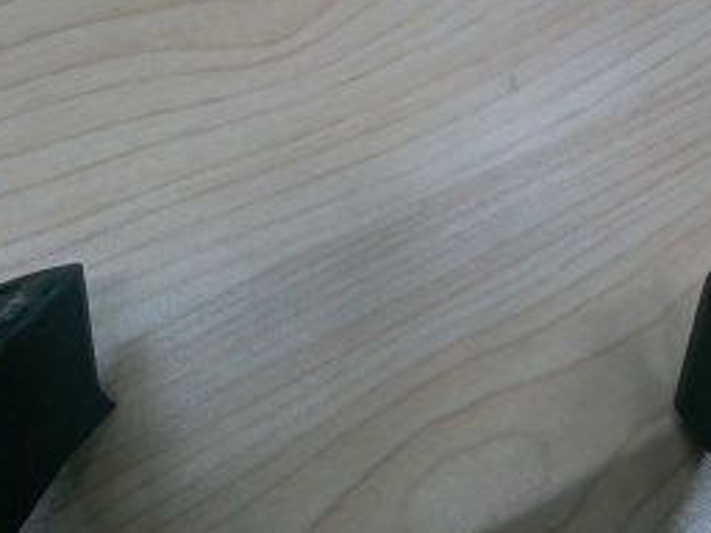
Which is at a greater distance from the camera, the spot at [570, 1] or the spot at [559, 464]? Reply in plain English. Answer: The farther one is the spot at [570, 1].
Measured from the camera, is the spot at [379, 112] farther than the spot at [345, 531]? (yes/no) Answer: yes
Who's closer to the camera, the spot at [218, 312] or the spot at [18, 415]? Reply in plain English. Answer: the spot at [18, 415]
Tell me the distance from the camera to the spot at [93, 434]. Round it. Reply in plain English. Answer: It's about 9 cm away.
